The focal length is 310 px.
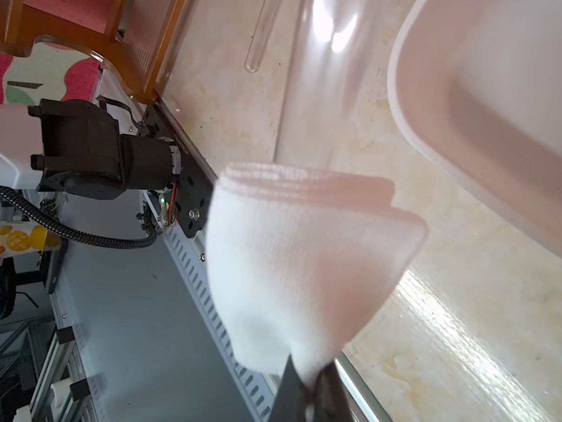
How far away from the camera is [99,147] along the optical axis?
331 mm

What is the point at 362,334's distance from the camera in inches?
10.00

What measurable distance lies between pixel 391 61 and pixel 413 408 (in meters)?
0.23

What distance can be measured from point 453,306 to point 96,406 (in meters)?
0.65

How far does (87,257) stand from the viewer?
0.64 meters

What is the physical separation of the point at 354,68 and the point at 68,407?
0.76 meters

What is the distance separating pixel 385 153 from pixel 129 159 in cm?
28.7

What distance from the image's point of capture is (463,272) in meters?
0.20

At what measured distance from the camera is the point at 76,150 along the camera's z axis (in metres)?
0.32

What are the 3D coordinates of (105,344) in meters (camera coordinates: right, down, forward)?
(-0.304, 0.217, 0.585)

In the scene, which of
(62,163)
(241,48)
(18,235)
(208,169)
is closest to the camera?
(62,163)

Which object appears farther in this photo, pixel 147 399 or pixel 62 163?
pixel 147 399

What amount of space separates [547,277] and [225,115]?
32.5cm

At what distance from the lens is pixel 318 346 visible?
83mm

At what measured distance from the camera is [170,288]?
446 mm

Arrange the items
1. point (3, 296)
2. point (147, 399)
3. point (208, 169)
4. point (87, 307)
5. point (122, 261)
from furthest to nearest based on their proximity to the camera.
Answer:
point (3, 296)
point (87, 307)
point (122, 261)
point (147, 399)
point (208, 169)

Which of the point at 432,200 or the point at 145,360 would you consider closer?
the point at 432,200

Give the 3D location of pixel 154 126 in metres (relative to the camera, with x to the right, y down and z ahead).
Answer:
(-0.177, -0.112, 0.452)

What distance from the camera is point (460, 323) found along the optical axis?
0.672 feet

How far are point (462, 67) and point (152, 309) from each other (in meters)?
0.47

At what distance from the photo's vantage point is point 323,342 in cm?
8.3

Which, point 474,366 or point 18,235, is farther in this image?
point 18,235

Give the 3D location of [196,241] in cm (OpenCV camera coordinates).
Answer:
(-10.4, 3.5, 40.2)
